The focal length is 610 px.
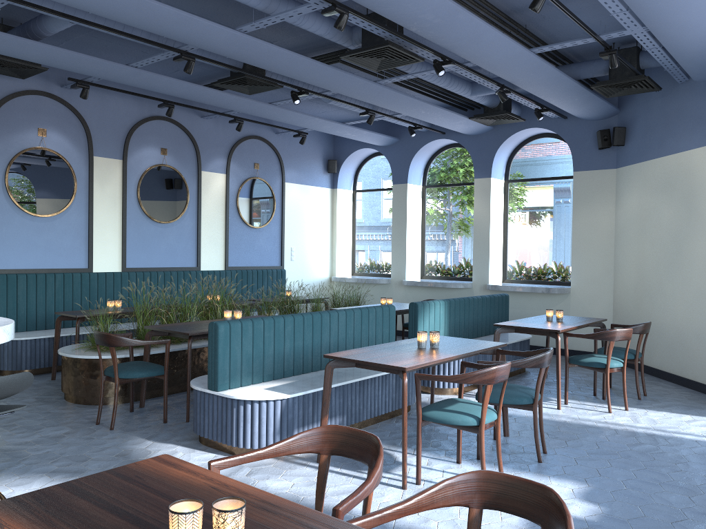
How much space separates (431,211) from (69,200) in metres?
5.92

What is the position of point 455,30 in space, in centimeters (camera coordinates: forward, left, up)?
(526, -88, 201)

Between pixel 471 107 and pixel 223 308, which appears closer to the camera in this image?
pixel 223 308

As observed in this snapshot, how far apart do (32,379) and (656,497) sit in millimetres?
3527

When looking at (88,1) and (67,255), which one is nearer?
(88,1)

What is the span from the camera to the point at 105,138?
816 cm

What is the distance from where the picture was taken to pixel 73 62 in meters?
6.37

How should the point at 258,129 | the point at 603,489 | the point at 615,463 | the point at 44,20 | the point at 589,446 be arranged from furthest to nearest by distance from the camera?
1. the point at 258,129
2. the point at 44,20
3. the point at 589,446
4. the point at 615,463
5. the point at 603,489

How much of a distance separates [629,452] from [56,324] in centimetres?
581

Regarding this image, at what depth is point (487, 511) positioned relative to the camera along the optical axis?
349 cm

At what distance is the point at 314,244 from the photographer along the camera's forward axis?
11.4 metres

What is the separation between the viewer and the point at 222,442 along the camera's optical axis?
4.38 meters

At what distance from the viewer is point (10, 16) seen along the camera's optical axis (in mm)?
6456

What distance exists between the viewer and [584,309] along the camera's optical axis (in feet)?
28.7

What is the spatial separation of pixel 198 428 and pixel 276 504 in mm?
3058

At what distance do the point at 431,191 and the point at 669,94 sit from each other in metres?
4.39

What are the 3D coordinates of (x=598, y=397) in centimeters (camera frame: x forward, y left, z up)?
(632, -253, -138)

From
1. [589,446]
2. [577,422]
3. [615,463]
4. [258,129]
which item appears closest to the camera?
[615,463]

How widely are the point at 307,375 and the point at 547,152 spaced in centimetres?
631

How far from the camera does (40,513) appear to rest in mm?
1640

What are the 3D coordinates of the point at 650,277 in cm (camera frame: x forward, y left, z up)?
(763, -371, -16)

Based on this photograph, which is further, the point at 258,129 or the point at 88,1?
the point at 258,129

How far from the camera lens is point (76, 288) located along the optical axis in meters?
7.82
